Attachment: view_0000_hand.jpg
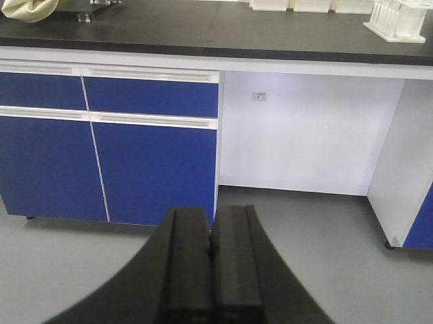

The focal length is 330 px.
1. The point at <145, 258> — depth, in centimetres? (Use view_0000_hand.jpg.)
Estimated at 8.1 cm.
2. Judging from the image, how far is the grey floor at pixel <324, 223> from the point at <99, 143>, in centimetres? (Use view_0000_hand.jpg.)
approx 91.2 cm
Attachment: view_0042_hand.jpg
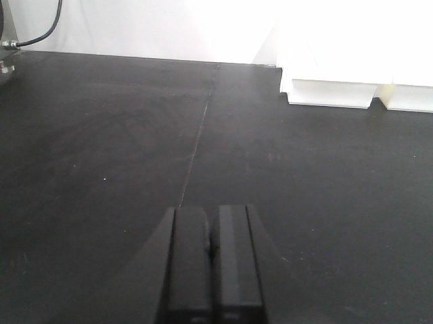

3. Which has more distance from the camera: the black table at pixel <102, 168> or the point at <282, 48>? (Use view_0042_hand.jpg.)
The point at <282, 48>, it's more distant.
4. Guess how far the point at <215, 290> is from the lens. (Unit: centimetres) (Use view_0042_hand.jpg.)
Approximately 7.7 cm.
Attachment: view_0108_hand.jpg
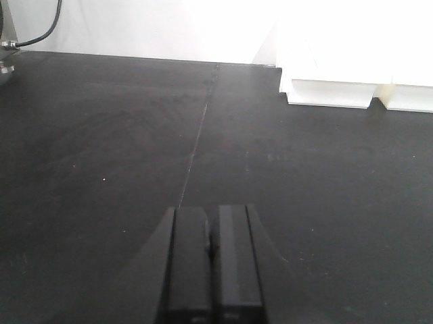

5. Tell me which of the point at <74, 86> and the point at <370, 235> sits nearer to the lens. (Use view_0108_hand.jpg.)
It's the point at <370, 235>.
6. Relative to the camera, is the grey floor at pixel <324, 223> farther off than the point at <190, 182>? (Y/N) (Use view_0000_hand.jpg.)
Y
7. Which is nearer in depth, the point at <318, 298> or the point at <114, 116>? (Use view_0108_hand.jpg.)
The point at <318, 298>, by the look of it.
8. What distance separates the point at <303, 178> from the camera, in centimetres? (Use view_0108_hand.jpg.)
About 39.1 cm from the camera.
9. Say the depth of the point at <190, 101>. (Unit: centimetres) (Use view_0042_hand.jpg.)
Around 56.4 cm.
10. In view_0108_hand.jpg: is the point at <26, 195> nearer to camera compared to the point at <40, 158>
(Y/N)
Y
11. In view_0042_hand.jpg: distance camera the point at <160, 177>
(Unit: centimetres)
Looks like 38.6 cm.
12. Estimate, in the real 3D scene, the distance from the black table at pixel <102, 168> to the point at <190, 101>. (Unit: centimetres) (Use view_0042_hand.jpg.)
Somewhere around 21.7 cm.
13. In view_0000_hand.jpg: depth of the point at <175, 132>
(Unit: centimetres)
Looks like 102.6 cm.
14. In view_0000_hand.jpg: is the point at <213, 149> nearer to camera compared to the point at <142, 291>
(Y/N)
N
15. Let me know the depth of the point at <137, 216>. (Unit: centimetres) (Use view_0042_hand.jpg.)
Roughly 33.1 cm from the viewpoint.
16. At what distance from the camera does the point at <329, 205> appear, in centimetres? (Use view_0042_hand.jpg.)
The camera is 35.4 cm from the point at <329, 205>.
